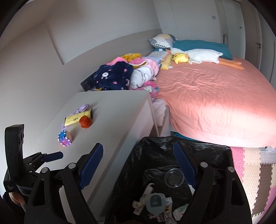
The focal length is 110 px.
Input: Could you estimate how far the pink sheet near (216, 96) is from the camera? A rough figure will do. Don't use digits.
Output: sixty-five centimetres
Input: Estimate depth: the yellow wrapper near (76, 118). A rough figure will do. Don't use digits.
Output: thirty-six centimetres
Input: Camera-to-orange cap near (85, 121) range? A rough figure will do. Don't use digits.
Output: thirty-two centimetres
